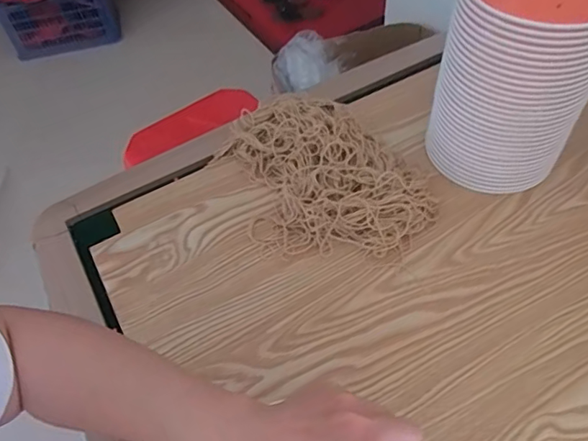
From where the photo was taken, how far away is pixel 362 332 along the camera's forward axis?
53.6 centimetres

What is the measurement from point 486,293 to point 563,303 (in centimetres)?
8.0

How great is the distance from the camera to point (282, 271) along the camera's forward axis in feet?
1.92

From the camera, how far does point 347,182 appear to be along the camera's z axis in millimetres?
606

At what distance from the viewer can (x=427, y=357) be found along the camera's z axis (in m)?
0.51

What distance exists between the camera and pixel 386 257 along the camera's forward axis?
1.910ft

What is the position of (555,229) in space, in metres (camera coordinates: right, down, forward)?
(0.305, 0.011, 0.592)

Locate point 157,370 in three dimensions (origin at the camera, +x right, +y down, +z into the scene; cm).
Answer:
(-9.3, 10.3, 35.1)

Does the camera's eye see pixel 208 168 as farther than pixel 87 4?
No

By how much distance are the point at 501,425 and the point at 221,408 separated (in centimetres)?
28.8

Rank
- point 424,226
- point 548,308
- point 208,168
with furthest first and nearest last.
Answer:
point 208,168
point 424,226
point 548,308

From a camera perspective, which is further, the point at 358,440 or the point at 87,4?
the point at 87,4

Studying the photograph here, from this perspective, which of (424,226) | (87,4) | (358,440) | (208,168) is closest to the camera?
(358,440)

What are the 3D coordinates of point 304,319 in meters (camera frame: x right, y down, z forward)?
(0.012, 0.106, 0.547)

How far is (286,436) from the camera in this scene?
0.31 metres

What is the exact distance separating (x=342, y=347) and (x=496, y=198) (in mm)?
272

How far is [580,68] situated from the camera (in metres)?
0.50

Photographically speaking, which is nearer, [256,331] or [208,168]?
[256,331]

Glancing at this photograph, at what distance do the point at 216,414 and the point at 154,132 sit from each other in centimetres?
80.7

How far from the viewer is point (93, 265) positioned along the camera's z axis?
0.61 m

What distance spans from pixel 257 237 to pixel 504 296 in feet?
0.93

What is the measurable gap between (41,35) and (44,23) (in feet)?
0.32

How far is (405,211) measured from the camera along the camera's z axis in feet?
1.91
